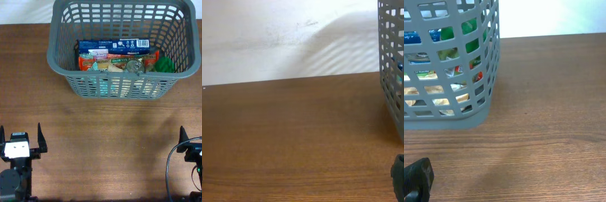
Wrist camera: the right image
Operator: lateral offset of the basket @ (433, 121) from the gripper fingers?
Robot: About 15.4 cm to the left, I think.
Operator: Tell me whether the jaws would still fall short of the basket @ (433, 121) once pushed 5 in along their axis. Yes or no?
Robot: Yes.
